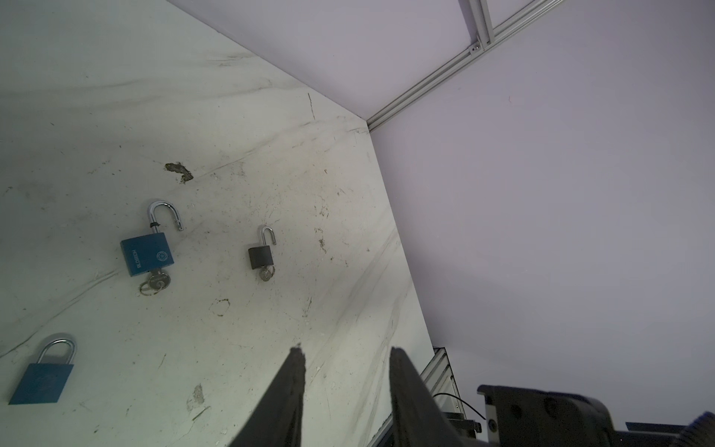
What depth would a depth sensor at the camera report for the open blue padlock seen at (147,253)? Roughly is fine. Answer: 0.26 m
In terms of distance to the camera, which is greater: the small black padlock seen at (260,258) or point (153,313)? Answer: the small black padlock seen at (260,258)
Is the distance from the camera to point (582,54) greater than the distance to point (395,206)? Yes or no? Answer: no
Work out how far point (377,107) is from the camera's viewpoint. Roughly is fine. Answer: 0.83 m
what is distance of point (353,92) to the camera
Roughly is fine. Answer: 0.73 m
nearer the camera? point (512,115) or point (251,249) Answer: point (251,249)
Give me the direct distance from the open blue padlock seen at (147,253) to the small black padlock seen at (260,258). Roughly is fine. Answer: 0.13 m
